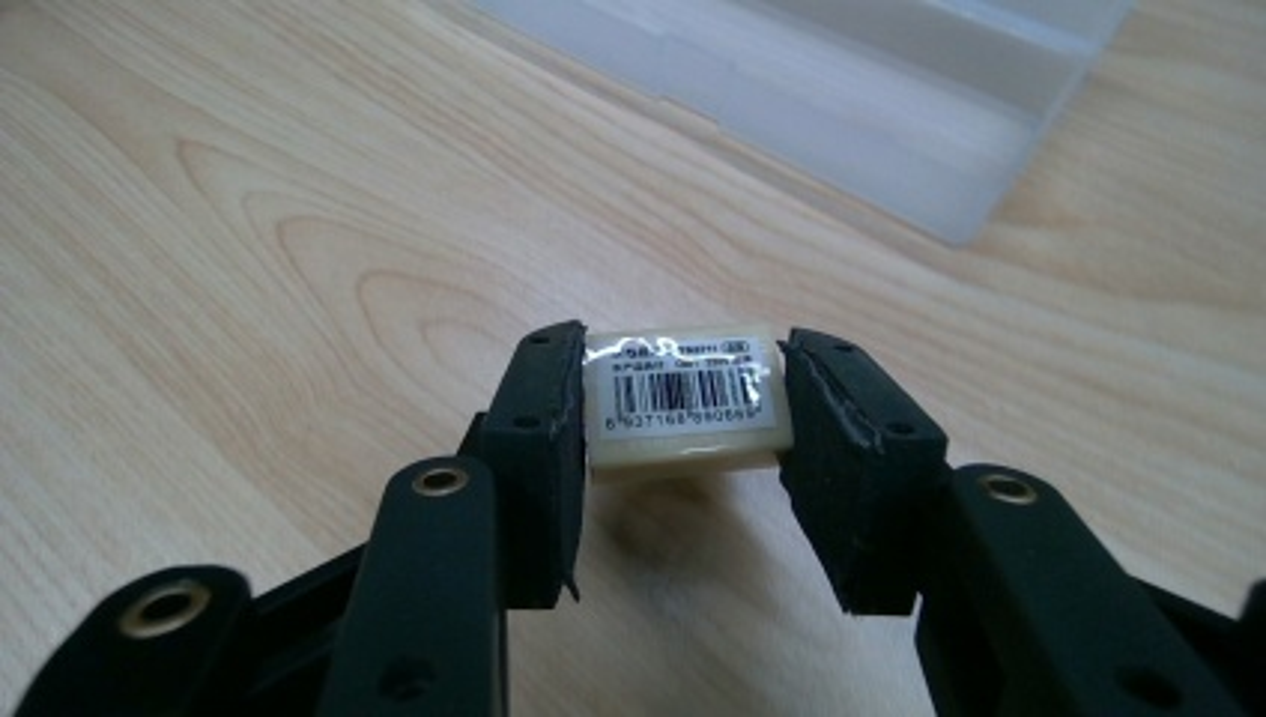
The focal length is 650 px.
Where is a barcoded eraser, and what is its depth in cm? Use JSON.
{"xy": [688, 413], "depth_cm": 9.5}
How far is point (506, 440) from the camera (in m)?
0.07
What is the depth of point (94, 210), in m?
0.16
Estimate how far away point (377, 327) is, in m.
0.14
